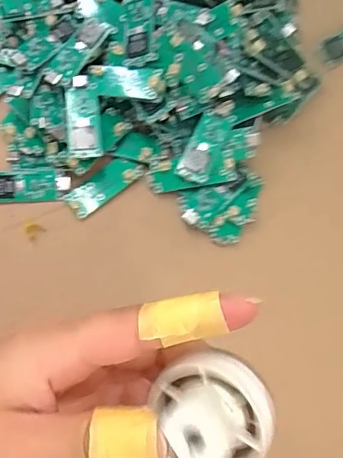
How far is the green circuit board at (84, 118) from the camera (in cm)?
30.8
